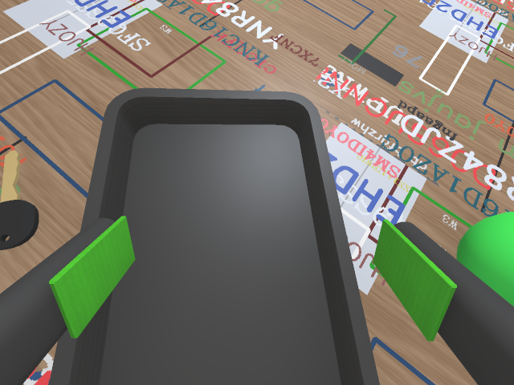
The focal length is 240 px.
closer object to fingertips the tray located at (221, 248) vs the key located at (15, 208): tray
the point at (95, 83) forward separation from the jaw tips along the tool axis (inches): 4.1
gripper advance to level with the point at (263, 172) (inches): 2.5
the point at (26, 233) left or right of hand: left
Up/down (gripper camera) from the gripper's centerline to the point at (95, 83): up
wrist image vertical delta from the gripper's centerline to the point at (263, 172) (inches; positive means up): 0.3
the point at (95, 83) lateral side vs the fingertips: left
